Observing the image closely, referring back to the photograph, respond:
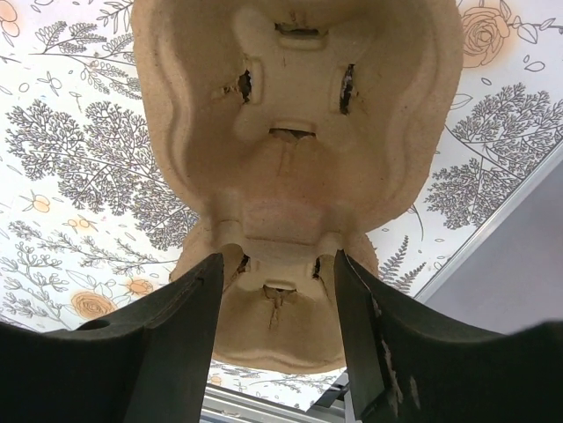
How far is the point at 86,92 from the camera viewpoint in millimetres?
192

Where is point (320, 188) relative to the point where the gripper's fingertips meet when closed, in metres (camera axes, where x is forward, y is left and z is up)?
(0.001, -0.018, 0.031)

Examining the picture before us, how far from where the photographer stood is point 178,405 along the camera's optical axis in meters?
0.09

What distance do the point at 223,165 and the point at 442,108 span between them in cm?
8.7

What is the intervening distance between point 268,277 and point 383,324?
5.85 inches

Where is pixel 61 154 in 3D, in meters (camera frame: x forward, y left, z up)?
(0.215, 0.139, 0.038)

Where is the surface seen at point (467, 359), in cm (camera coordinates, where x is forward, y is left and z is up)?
(4.6, -2.5, -1.9)

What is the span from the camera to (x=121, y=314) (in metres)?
0.08

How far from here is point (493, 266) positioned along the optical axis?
23.9 centimetres

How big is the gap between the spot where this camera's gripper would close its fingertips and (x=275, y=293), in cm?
8.5

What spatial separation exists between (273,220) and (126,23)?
0.411 ft

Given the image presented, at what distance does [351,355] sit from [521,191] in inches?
6.49

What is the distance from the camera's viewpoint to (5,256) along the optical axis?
0.887 ft

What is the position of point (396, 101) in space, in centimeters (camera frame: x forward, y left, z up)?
(11.8, -3.9, 3.9)

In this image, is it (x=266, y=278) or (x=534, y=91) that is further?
(x=266, y=278)

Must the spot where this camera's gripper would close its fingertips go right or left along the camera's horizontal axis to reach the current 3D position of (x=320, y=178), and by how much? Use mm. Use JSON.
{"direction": "right", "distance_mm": 19}

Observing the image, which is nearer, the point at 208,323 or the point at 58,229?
the point at 208,323

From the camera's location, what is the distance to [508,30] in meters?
0.16

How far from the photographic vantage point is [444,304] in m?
0.26

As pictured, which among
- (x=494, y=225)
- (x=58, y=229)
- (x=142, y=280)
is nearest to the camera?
(x=494, y=225)

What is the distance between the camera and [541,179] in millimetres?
201

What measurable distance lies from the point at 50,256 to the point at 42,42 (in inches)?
6.32

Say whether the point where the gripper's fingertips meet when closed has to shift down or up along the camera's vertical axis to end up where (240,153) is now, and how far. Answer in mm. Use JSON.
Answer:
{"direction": "up", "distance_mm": 47}

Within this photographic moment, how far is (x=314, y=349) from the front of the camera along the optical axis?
7.89 inches

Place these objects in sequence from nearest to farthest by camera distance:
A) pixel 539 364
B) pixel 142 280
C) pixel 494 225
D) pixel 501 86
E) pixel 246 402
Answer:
pixel 539 364
pixel 501 86
pixel 494 225
pixel 142 280
pixel 246 402

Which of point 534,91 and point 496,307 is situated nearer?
point 534,91

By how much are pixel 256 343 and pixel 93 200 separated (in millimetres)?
144
